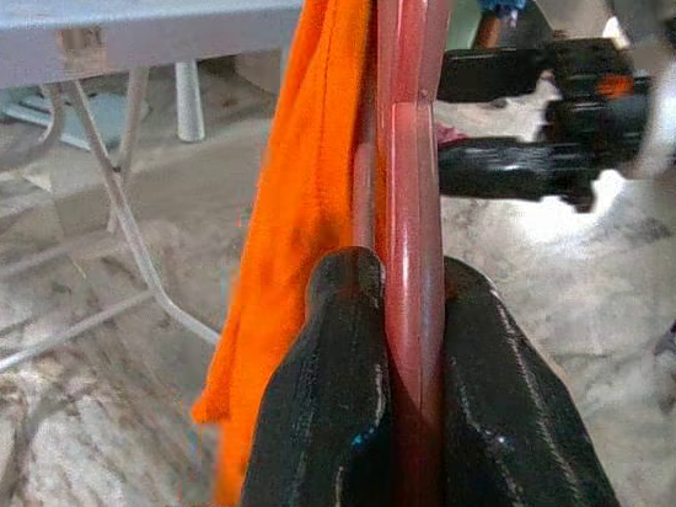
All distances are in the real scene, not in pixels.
Between the spot at pixel [78, 462] and the spot at pixel [101, 302], how far is it?
About 36.2 cm.
Camera distance of the spot at pixel [78, 462]?
About 87.0 cm.
Would you say the spot at pixel [370, 202] sits under 8 cm away from the camera? Answer yes or no.
No.
Is it more than 5 cm from the camera to the spot at pixel [397, 364]? Answer yes or no.
Yes.
Looking at this photo, what's the depth of the spot at pixel [74, 291]?
About 114.0 cm.
Where along the depth axis is the spot at pixel [445, 502], counting from the camera?
About 6.2 cm.
